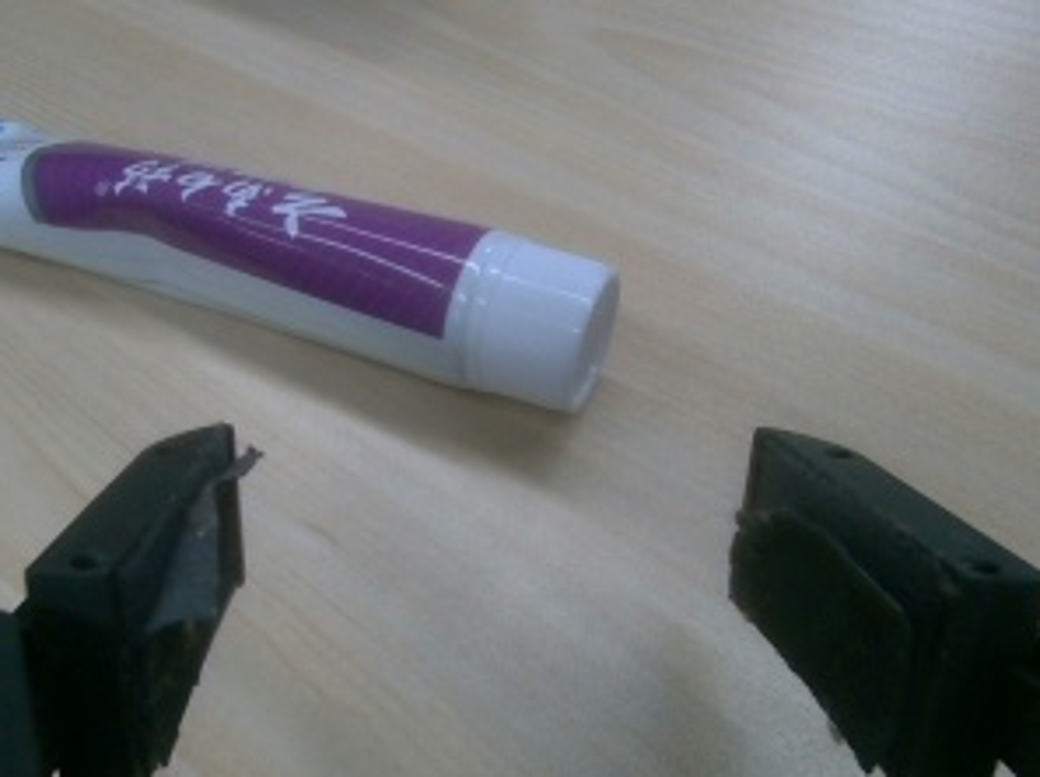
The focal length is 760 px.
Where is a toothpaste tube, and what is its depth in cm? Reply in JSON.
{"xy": [439, 295], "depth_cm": 13.0}
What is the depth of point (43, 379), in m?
0.172
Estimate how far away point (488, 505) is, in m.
0.144
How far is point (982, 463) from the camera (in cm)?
14.0
